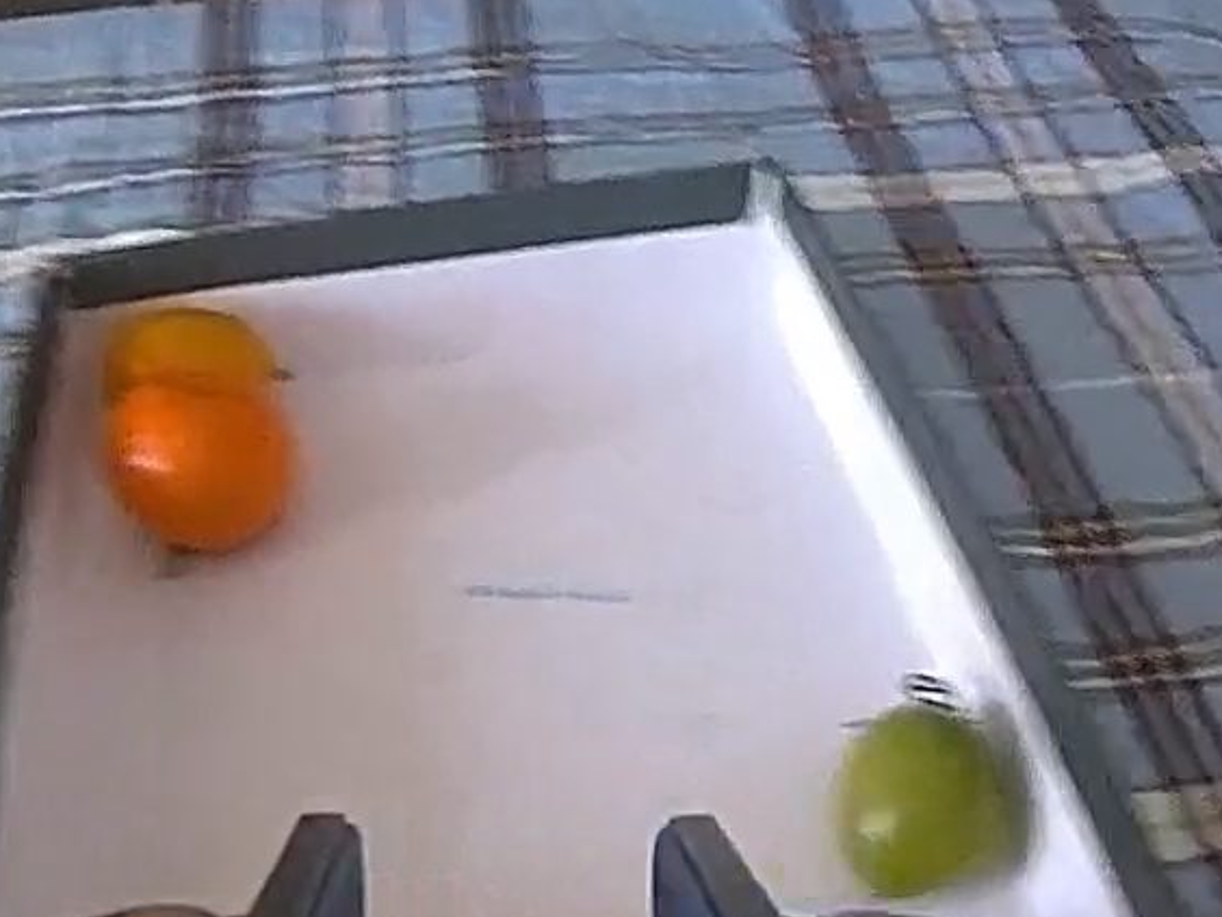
To land on the blue-walled white tray @ [20, 519], should the blurred green fruit @ [924, 801] move up or down on screen?
A: up
B: down

A: up

Is the blurred green fruit @ [924, 801] narrow enough to fit between the fingers when they open to 67 millimetres?
A: Yes
B: No

A: Yes

Judging by the photo, is the blurred green fruit @ [924, 801] more to the left or more to the right than the blue-walled white tray @ [20, 519]?
A: right
B: left

A: right

